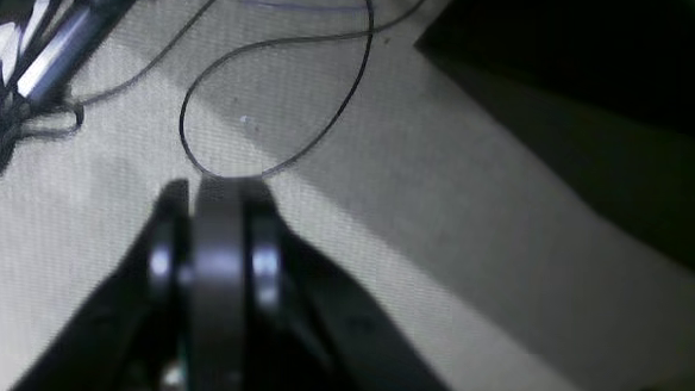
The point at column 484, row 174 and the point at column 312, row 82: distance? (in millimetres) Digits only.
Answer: 301
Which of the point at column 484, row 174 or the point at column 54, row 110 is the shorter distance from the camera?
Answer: point at column 54, row 110
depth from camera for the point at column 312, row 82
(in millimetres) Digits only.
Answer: 890
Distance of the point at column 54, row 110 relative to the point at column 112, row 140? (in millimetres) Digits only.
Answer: 83
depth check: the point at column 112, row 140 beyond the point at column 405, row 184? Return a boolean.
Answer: false
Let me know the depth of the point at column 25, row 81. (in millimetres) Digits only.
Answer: 757
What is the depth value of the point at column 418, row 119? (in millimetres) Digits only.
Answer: 956
